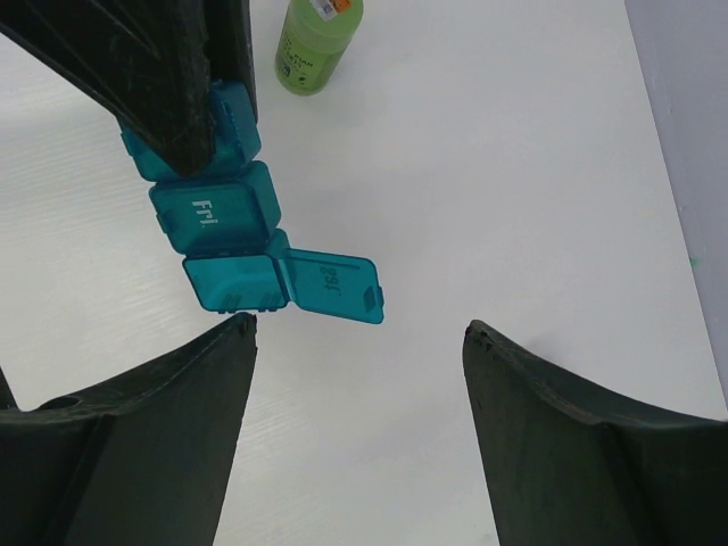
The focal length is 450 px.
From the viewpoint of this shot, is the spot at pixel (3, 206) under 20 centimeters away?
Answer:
No.
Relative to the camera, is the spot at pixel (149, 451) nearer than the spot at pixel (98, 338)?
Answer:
Yes.
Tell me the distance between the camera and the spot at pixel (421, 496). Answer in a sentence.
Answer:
The distance from the camera to the spot at pixel (421, 496) is 43.5 centimeters.
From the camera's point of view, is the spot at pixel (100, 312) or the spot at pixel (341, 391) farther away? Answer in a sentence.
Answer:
Between the spot at pixel (100, 312) and the spot at pixel (341, 391), the one that lies farther from the camera is the spot at pixel (341, 391).
